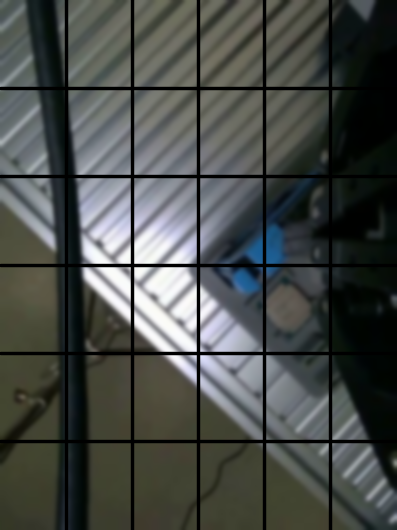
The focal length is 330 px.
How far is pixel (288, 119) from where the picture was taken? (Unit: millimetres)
356 mm
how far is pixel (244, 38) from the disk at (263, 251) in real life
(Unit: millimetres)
285 mm
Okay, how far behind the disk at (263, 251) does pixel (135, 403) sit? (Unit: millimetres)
1031 mm
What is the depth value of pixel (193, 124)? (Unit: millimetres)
349 mm
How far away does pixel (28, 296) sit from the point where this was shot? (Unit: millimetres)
1201 mm
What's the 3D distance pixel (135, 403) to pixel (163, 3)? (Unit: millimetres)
1210 mm
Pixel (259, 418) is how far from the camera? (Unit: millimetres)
366 mm
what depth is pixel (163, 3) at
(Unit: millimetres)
342 mm
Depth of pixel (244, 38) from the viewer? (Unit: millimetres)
350 mm
